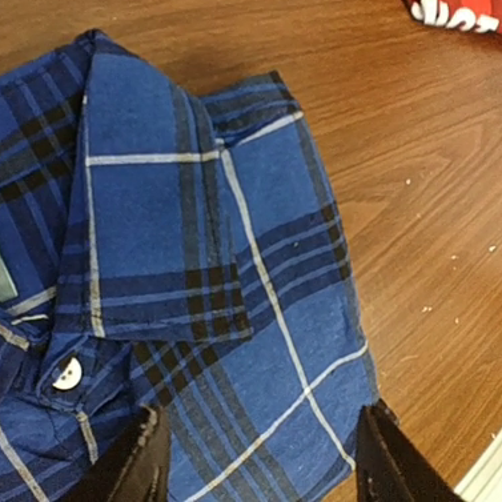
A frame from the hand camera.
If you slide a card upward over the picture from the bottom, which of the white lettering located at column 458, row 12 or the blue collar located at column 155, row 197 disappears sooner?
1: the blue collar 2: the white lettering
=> 1
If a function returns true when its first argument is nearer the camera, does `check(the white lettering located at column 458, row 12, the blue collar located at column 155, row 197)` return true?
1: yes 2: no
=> 2
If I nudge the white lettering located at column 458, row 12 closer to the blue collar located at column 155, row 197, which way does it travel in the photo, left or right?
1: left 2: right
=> 1
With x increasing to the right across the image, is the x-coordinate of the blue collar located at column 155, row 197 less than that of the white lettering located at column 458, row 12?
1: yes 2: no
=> 1
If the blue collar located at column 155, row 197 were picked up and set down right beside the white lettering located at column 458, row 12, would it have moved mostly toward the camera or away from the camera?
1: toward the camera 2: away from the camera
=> 2
